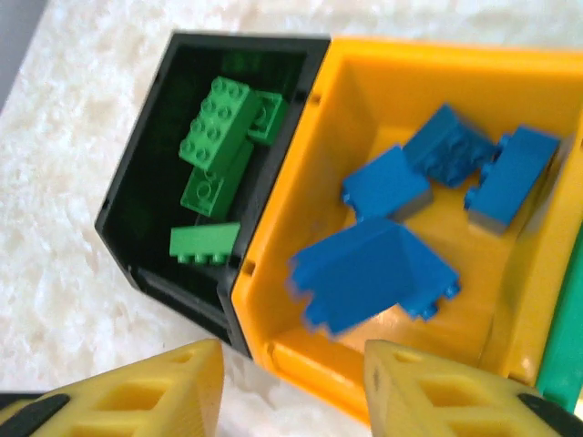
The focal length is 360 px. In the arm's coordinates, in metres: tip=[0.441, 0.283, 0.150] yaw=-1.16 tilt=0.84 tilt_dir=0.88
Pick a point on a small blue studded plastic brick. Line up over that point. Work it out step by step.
Small blue studded plastic brick: pixel (493, 204)
Where the gripper would land: (396, 338)
Error right in the picture ≈ 0.058 m
Error up in the picture ≈ 0.063 m
Picture right, in the arm's axes = (cos(yaw), sin(yaw)) = (cos(-1.16), sin(-1.16)) = (0.399, -0.917)
Picture up, in the arm's axes = (-sin(yaw), cos(yaw)) = (0.917, 0.399)
Move = error right × picture right + error up × picture up = 0.058 × (0.399, -0.917) + 0.063 × (0.917, 0.399) = (0.081, -0.028) m
New position = tip + move = (0.441, 0.283) + (0.081, -0.028) = (0.522, 0.255) m
Length of the move = √(0.081² + (-0.028)²) = 0.086 m
Lined up already (within 0.02 m)? 0.086 ≥ 0.02, so no
